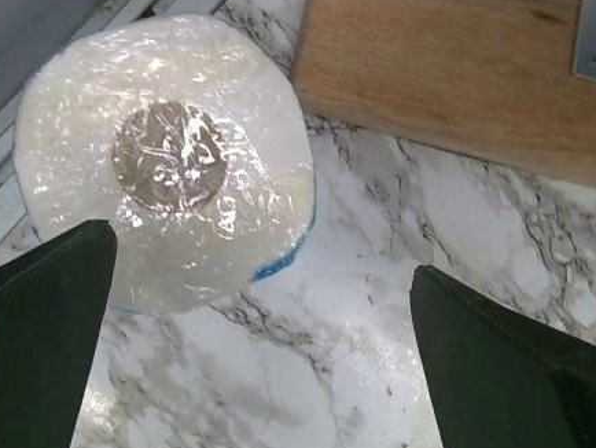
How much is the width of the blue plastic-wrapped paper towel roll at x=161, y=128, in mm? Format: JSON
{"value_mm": 99}

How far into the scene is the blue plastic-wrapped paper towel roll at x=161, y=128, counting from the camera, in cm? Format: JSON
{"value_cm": 18.6}

